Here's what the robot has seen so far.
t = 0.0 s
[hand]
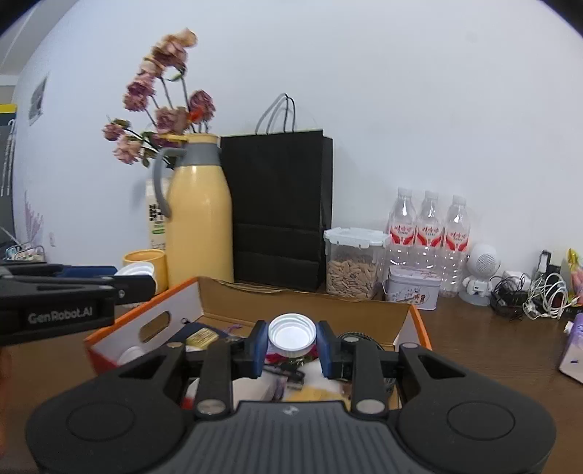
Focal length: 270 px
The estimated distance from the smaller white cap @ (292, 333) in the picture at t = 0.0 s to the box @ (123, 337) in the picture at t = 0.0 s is 23.7 centimeters.
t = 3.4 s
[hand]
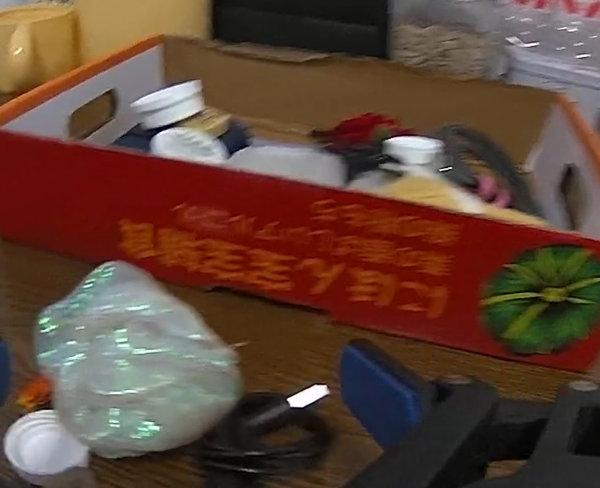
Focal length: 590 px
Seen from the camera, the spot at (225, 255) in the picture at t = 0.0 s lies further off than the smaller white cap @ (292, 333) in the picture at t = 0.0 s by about 38.5 centimeters.
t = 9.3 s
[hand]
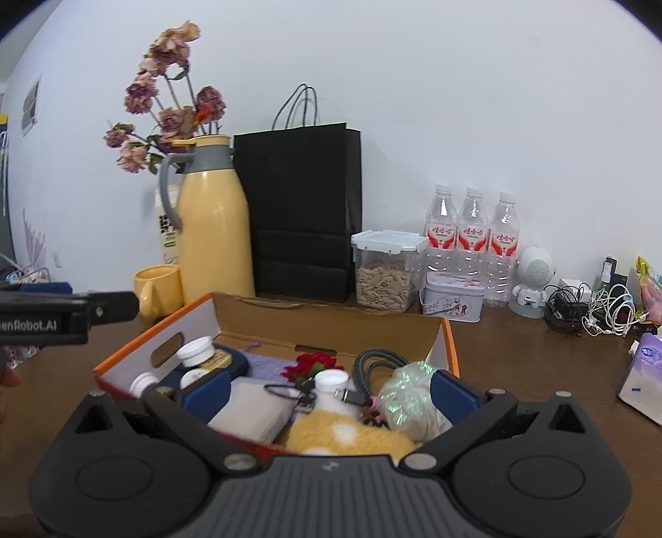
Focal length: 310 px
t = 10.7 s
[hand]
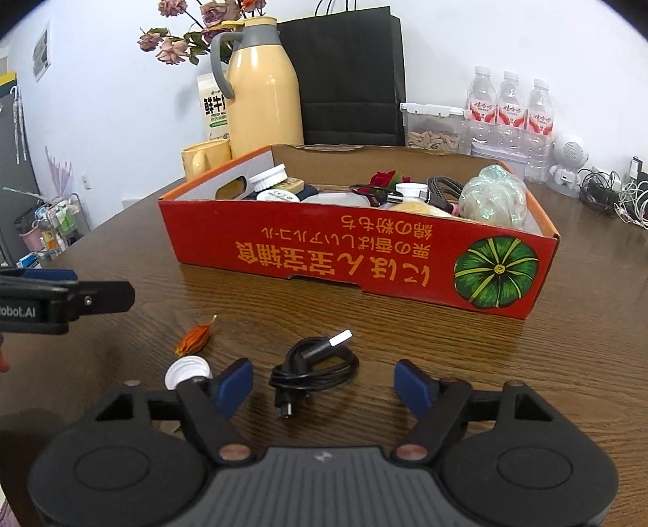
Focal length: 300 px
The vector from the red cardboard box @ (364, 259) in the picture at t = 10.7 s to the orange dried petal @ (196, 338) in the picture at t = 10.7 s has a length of 12.6 centimeters.
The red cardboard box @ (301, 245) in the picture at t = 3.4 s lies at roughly 25.2 centimeters from the camera.
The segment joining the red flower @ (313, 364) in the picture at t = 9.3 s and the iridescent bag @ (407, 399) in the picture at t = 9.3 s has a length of 10.4 centimeters.
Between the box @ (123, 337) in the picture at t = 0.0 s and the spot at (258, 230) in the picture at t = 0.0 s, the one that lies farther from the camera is the spot at (258, 230) in the picture at t = 0.0 s.
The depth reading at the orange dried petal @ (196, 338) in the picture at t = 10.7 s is 18.6 centimeters.
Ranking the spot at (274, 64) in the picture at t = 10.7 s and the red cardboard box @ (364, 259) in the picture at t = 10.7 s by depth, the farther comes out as the spot at (274, 64) in the picture at t = 10.7 s.
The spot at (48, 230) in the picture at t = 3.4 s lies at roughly 28.7 centimeters from the camera.
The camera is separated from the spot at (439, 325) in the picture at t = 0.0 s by 41.9 centimeters.
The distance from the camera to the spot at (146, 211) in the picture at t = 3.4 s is 26.2 centimeters.
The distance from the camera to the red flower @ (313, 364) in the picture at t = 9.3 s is 29.0 centimeters.
